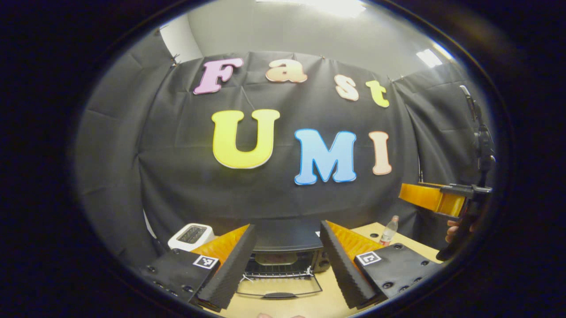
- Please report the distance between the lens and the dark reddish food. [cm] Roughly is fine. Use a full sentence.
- No dark reddish food in view, so I can't say.
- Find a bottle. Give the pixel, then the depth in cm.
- [387, 230], 41 centimeters
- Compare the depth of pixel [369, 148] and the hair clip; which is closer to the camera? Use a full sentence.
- I can't spot any hair clip.
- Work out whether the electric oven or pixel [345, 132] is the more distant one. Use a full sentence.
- Depth comparison of the electric oven and pixel [345, 132]: the farther is pixel [345, 132].
